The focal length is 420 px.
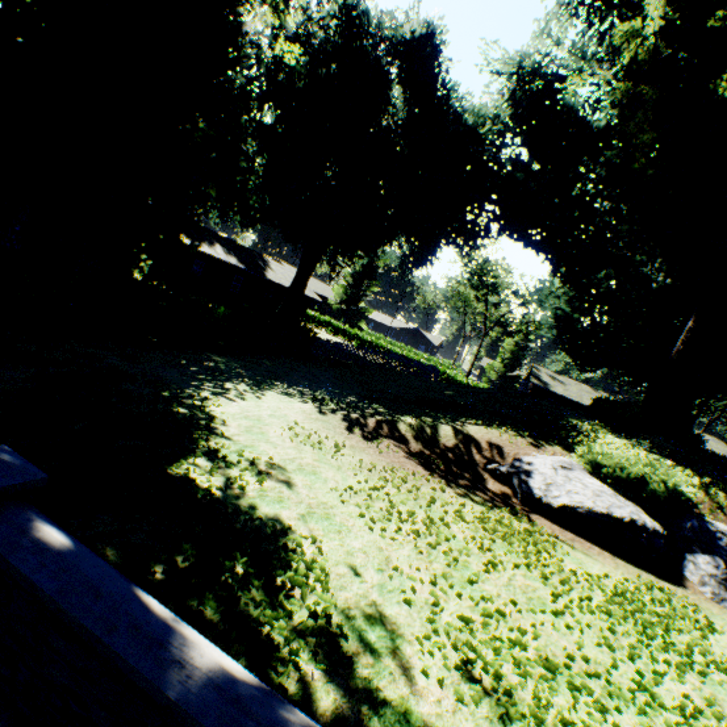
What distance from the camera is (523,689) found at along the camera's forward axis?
4.15 meters

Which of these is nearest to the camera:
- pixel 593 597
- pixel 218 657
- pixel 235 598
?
pixel 218 657

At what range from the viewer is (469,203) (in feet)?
115

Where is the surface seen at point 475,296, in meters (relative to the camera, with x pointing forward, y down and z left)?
(59.94, -9.24, -15.59)

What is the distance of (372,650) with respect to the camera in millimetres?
3786

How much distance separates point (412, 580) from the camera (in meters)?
5.23

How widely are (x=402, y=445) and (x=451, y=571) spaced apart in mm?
5716

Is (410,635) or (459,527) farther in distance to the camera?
(459,527)

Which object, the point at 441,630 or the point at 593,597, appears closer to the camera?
the point at 441,630

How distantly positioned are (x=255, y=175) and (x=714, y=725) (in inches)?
1623

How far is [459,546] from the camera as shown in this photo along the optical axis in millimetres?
6817

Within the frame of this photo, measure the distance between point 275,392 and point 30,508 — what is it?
10.0 metres

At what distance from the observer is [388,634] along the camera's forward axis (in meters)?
4.08

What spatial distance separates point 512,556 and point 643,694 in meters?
2.54

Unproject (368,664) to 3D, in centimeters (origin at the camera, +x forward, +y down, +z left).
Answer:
(359, 265, -4)

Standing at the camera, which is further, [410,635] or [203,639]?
[410,635]

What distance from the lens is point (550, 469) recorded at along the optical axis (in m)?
11.7

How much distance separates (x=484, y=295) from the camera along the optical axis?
209 feet

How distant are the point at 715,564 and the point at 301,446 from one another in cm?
1025

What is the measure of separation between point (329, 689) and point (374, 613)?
3.93ft

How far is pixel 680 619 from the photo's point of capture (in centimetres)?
771

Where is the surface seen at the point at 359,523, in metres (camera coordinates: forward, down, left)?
(6.13, 2.39, 0.07)

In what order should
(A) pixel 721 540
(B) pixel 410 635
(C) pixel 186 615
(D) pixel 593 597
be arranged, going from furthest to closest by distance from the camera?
(A) pixel 721 540 → (D) pixel 593 597 → (B) pixel 410 635 → (C) pixel 186 615
